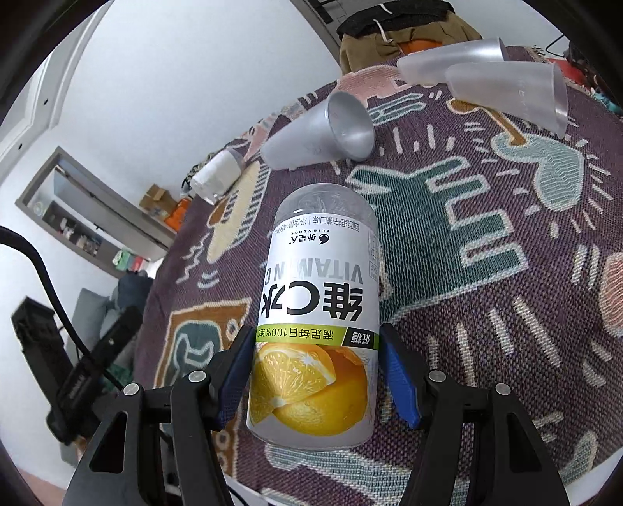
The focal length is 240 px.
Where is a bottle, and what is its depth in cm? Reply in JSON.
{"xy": [312, 396], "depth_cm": 8.1}
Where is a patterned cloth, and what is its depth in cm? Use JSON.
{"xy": [500, 220], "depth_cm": 13.8}
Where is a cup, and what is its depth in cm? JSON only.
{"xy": [310, 134], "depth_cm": 23.2}
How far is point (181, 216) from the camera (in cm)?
229.1
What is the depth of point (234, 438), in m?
0.17
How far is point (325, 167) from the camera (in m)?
0.29
